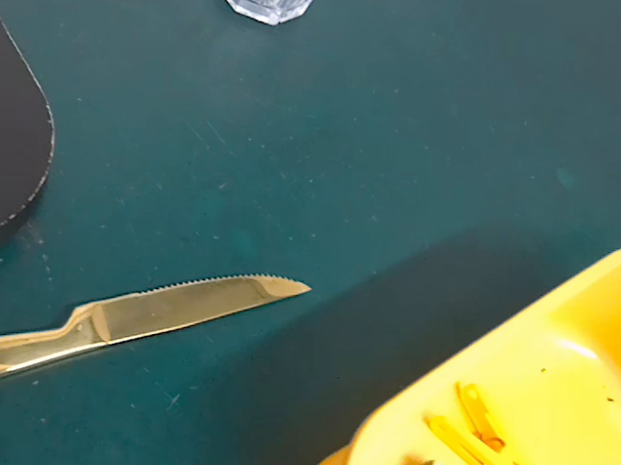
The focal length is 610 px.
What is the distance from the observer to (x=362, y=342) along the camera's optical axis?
1.012 feet

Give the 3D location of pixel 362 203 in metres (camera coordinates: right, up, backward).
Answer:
(0.023, 0.013, -0.353)

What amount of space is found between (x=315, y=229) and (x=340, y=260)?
1.9 cm

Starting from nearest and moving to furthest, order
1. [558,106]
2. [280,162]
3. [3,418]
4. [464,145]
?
[3,418], [280,162], [464,145], [558,106]

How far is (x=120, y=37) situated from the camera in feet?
1.086

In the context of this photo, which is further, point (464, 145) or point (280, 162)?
point (464, 145)

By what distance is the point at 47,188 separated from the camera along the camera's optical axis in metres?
0.266

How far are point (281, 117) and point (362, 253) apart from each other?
0.085 m

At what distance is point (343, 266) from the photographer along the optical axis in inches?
12.82

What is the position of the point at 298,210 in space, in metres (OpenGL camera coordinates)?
(-0.009, 0.010, -0.330)

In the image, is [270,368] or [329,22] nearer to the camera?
[270,368]

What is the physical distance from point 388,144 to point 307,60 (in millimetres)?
67

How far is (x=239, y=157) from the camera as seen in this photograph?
32.8 cm

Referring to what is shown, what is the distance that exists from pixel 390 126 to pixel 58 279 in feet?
0.727

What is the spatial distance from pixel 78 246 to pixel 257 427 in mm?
109

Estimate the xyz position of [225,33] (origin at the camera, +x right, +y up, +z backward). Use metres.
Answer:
(-0.053, 0.108, -0.369)

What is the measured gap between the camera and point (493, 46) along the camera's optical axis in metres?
0.479

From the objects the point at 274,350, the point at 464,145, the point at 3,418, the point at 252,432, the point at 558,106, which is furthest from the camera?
the point at 558,106

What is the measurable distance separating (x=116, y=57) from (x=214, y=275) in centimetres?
12.9

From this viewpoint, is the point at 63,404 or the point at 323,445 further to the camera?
the point at 323,445

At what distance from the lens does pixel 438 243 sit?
0.364m

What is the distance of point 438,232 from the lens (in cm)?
36.8

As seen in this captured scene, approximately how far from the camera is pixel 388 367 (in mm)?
309
